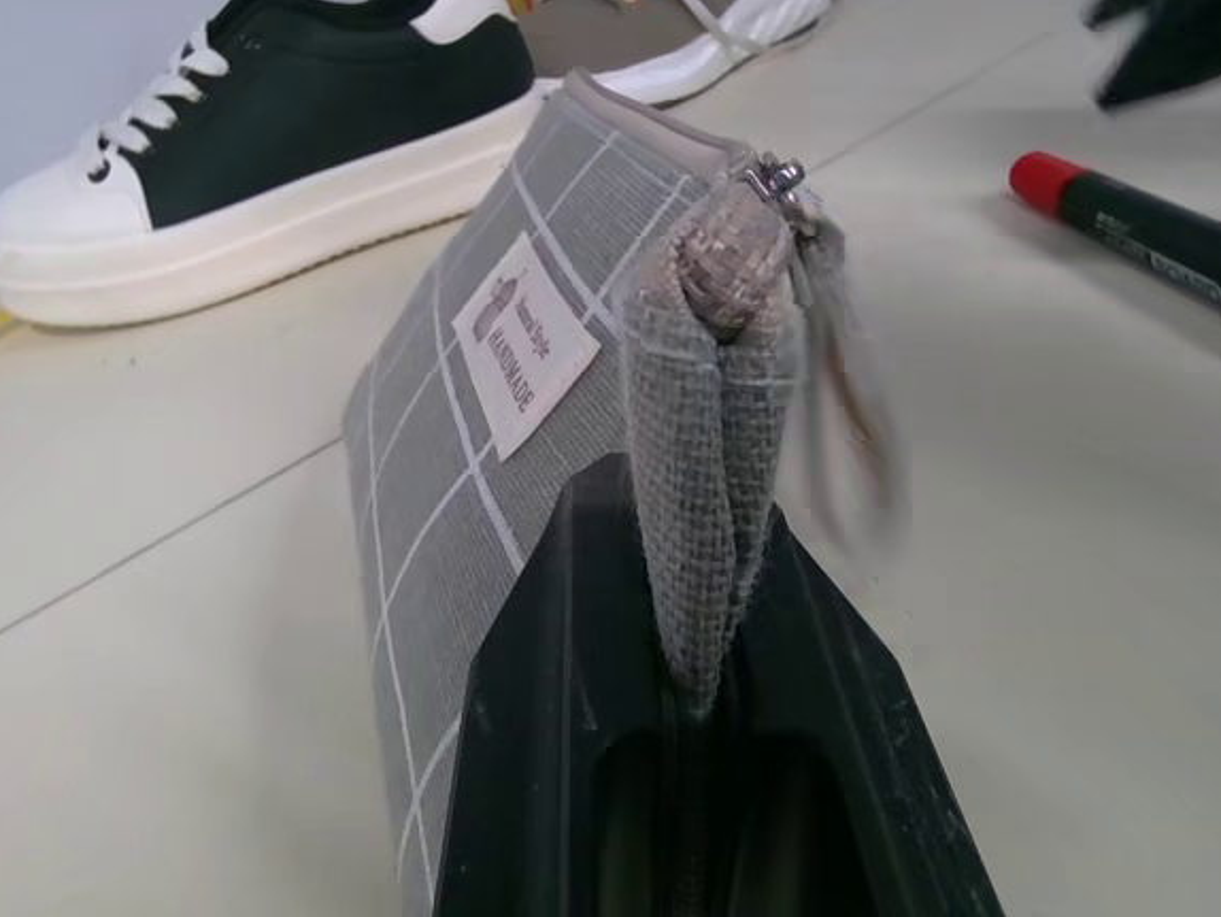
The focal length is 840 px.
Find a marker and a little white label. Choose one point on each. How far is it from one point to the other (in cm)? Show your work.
Marker: pixel (1190, 247), depth ~ 22.5 cm
Little white label: pixel (526, 347), depth ~ 14.0 cm
Offset in the image plane ~ 17.9 cm
Depth offset = 22.5 - 14.0 = 8.5 cm
Straight-line distance = sqrt(offset in the image plane**2 + depth offset**2) = sqrt(17.9**2 + 8.5**2) = 19.8 cm
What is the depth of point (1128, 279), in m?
0.24
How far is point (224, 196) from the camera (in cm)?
33.5
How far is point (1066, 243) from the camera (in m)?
0.26
